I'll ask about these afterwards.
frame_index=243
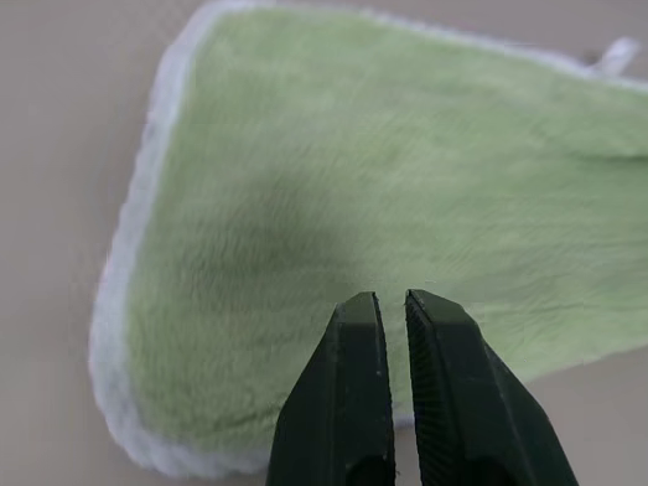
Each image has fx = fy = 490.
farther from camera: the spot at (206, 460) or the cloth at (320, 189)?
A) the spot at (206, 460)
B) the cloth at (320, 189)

B

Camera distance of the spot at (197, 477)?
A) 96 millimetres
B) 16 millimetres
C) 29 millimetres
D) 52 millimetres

A

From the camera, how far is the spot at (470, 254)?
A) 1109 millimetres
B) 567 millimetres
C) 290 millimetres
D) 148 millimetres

D

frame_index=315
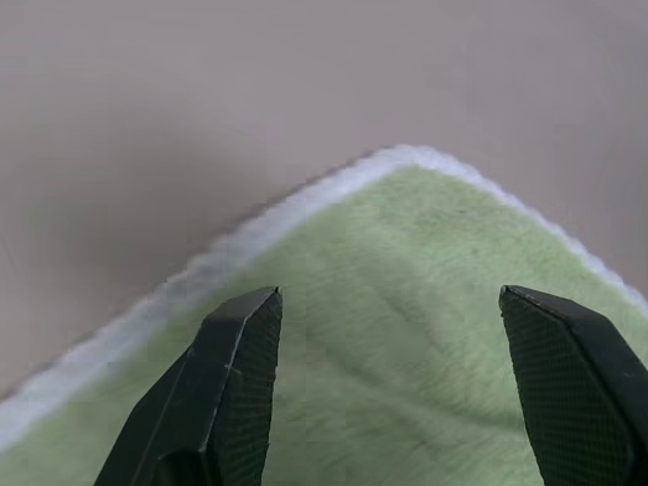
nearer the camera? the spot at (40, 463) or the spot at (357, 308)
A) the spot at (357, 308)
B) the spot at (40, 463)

B

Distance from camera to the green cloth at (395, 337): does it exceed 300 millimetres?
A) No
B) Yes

A

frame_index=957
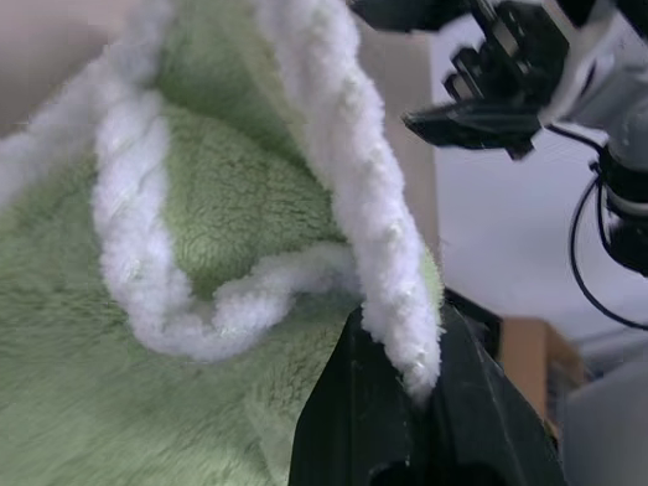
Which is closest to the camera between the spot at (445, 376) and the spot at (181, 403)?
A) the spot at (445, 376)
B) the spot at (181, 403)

A

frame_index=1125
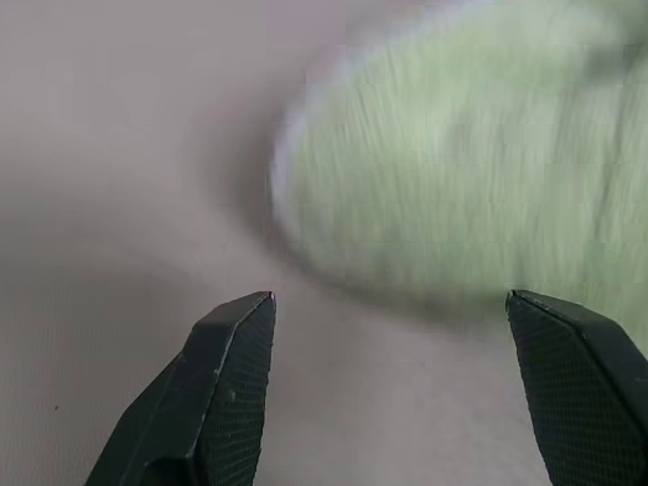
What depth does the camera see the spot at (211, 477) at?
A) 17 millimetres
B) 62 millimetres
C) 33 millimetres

B

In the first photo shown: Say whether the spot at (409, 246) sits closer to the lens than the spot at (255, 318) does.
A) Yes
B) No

B

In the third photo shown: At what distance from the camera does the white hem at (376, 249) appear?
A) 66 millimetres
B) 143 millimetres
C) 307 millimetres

A

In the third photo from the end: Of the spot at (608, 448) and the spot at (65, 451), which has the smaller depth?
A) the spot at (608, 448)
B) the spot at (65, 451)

A

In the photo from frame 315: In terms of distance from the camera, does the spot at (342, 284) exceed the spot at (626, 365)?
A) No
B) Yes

B

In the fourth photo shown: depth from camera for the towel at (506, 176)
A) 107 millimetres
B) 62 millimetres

A

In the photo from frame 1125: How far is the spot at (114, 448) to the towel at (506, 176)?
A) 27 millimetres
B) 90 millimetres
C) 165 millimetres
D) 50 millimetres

B

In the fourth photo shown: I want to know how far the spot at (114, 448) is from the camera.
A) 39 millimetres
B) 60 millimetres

B

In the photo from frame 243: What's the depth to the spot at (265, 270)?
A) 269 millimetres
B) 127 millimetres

B

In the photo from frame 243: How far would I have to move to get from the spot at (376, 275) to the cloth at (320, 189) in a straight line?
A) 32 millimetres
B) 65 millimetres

A

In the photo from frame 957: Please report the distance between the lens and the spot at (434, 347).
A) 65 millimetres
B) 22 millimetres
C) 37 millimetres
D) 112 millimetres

A

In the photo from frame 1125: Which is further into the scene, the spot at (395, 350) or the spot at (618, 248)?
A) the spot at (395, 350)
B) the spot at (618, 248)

A

